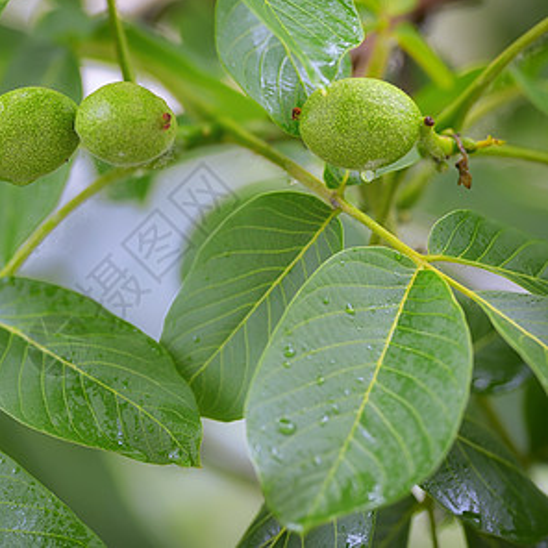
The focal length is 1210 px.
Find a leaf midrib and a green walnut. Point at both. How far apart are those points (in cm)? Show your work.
Leaf midrib: pixel (365, 395), depth ≈ 36.7 cm
Green walnut: pixel (360, 123), depth ≈ 38.9 cm
Offset across the image ≈ 8.5 cm
Depth offset = 38.9 - 36.7 = 2.2 cm
Distance = sqrt(offset across the image^2 + depth offset^2) = sqrt(8.5^2 + 2.2^2) = 8.8 cm
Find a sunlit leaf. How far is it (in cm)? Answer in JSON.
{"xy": [358, 389], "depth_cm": 36.9}
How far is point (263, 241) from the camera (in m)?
0.451
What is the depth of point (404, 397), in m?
0.365
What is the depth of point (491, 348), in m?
0.554
